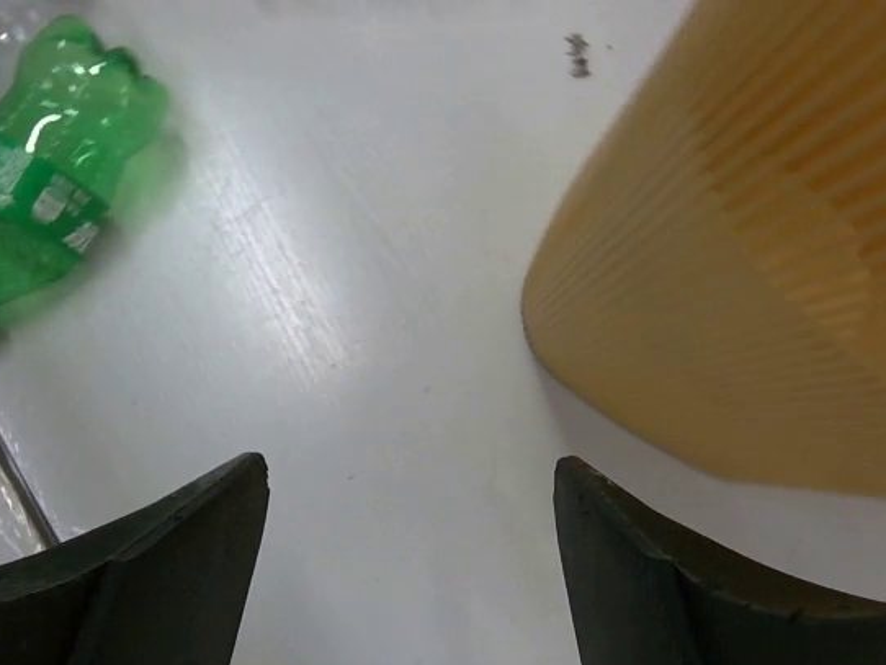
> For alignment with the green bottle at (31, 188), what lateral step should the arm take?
My estimate is 172 mm left.
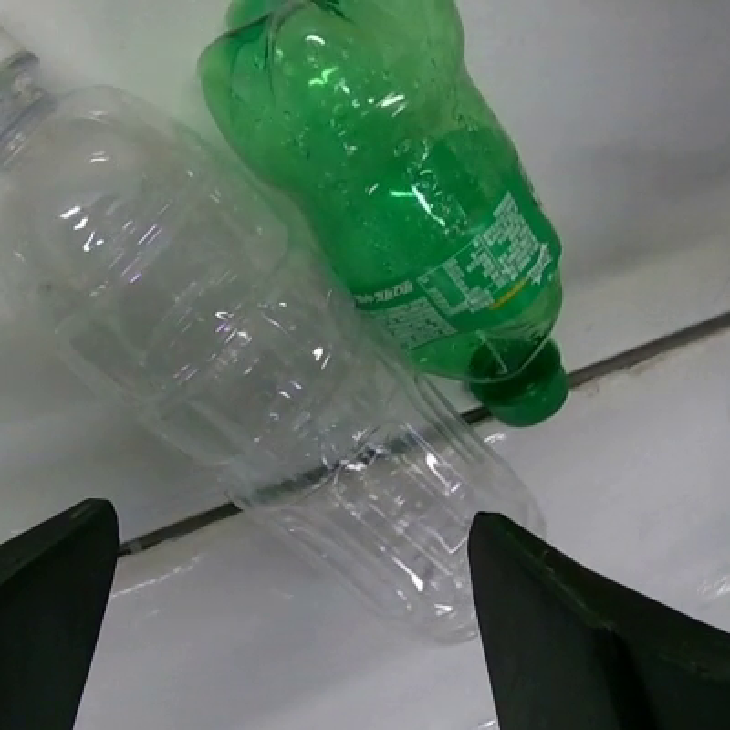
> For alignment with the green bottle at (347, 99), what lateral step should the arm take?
My estimate is 12 mm right.
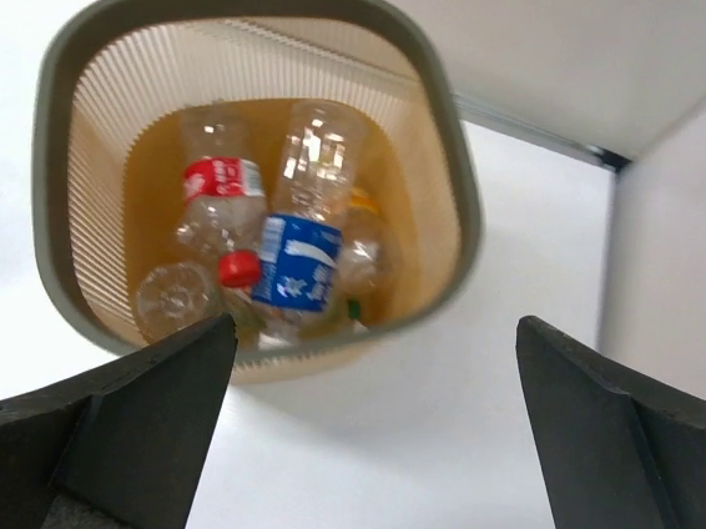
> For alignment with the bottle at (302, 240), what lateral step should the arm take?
My estimate is 62 mm left.
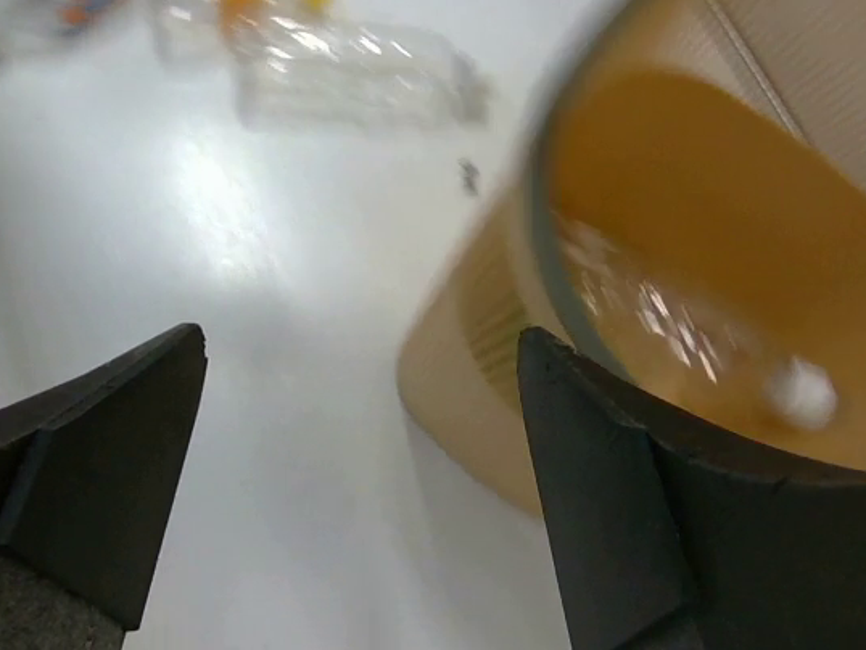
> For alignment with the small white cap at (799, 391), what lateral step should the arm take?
My estimate is 247 mm right.
